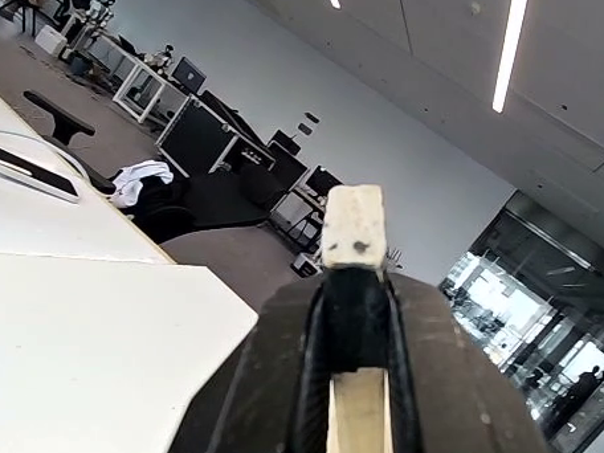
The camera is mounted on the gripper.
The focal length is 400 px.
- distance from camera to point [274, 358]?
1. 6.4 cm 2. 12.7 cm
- 1
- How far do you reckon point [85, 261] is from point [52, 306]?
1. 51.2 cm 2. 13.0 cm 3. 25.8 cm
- 2
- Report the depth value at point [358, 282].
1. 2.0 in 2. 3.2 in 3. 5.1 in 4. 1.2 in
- 2
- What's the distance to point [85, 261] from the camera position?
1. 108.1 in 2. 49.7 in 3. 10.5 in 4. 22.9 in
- 4
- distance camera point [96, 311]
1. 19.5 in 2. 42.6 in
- 1
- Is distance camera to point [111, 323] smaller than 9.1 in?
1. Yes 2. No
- 2
